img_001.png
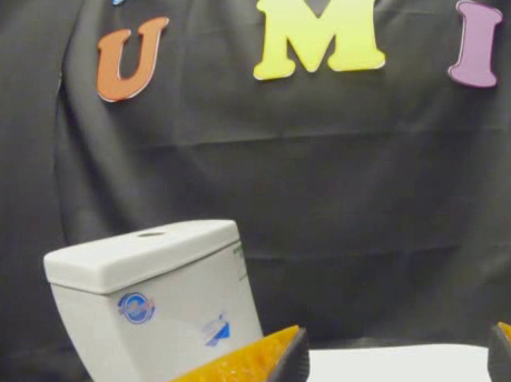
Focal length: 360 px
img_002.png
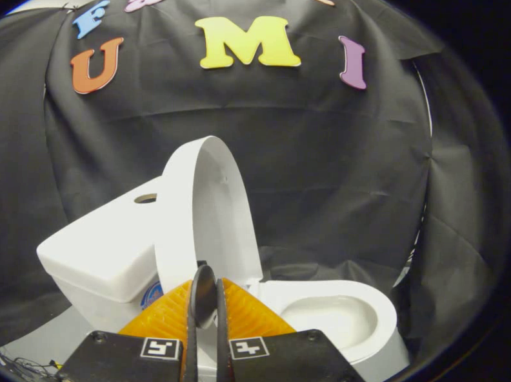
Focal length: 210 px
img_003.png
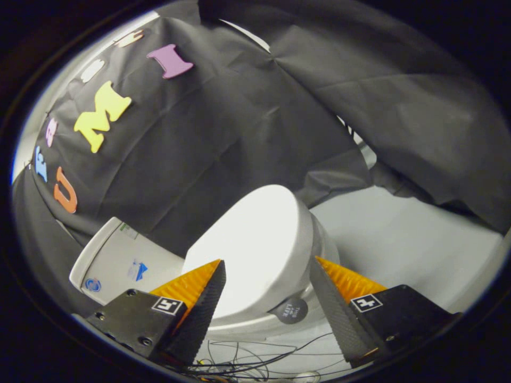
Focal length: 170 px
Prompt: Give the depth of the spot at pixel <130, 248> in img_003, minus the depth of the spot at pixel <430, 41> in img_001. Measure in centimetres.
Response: -43 centimetres

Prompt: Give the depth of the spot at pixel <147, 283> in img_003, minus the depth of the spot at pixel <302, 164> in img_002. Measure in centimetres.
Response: -48 centimetres

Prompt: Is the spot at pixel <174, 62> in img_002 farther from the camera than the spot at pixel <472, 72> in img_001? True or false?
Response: false

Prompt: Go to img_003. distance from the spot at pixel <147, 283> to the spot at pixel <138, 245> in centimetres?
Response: 16 centimetres

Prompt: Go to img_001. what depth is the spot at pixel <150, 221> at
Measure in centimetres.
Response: 117 centimetres

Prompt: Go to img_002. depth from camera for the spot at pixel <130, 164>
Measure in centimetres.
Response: 81 centimetres

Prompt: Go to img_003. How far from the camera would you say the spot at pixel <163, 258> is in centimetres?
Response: 50 centimetres

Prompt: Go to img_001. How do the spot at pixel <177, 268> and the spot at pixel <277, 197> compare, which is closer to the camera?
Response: the spot at pixel <177, 268>

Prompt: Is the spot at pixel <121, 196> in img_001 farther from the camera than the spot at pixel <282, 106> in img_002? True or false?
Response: true

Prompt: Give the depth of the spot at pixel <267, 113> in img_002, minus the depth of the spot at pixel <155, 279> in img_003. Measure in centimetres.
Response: 39 centimetres

